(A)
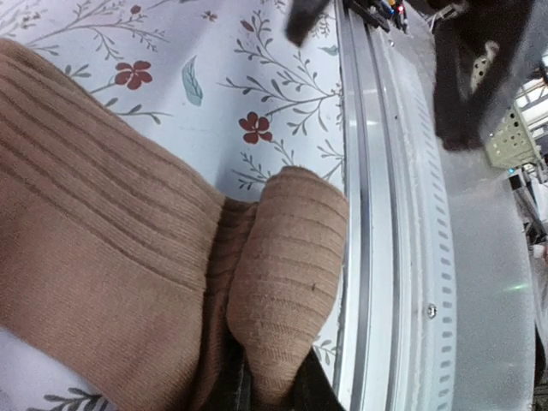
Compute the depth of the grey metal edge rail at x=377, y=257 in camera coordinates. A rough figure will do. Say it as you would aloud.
One hundred fifty-four millimetres.

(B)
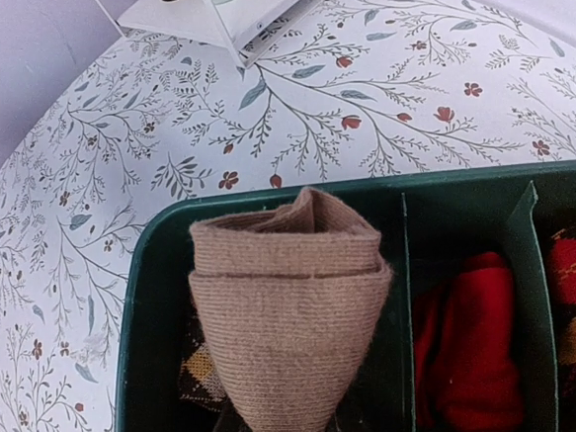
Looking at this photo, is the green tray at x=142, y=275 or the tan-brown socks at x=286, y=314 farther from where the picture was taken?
The green tray.

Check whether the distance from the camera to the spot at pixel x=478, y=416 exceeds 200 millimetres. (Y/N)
N.

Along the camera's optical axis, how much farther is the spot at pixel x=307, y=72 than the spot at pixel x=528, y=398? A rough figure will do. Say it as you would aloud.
One hundred eighty millimetres.

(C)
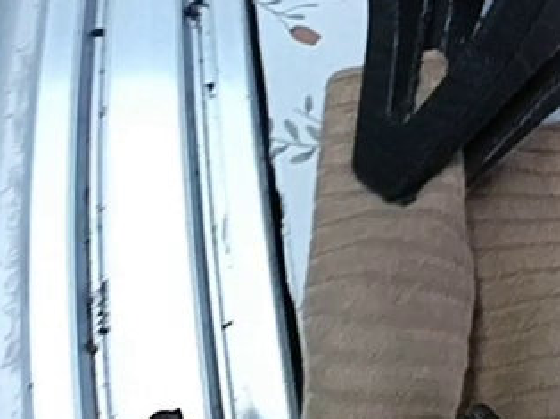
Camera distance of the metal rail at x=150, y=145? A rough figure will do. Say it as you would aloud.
One hundred fifty-one millimetres.

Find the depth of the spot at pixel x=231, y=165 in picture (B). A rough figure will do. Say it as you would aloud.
Two hundred sixty-six millimetres.

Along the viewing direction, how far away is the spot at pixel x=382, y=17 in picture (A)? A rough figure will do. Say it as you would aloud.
Two hundred ninety-seven millimetres.

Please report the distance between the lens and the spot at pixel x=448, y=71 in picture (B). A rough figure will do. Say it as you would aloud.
Two hundred forty-nine millimetres.

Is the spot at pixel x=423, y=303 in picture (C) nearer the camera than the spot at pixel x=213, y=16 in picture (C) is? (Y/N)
Y.

